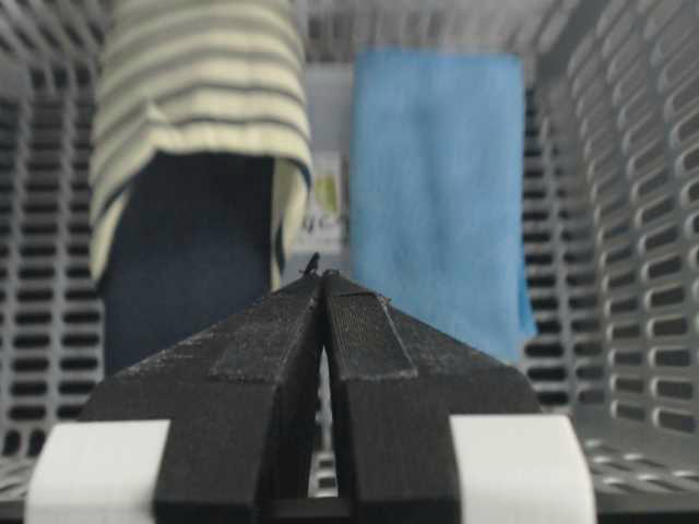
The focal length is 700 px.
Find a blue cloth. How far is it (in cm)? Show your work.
Location: (435, 180)
Edge pixels: (352, 209), (520, 202)
Size in pixels = sqrt((520 - 352)^2 + (209 - 202)^2) = 168 px
Physical size: about 8.2 cm
Depth = focal length * physical size / size in pixels = 700 * 8.2 / 168 = 34.2 cm
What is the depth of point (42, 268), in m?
0.438
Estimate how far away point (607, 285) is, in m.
0.434
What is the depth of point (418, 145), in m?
0.349
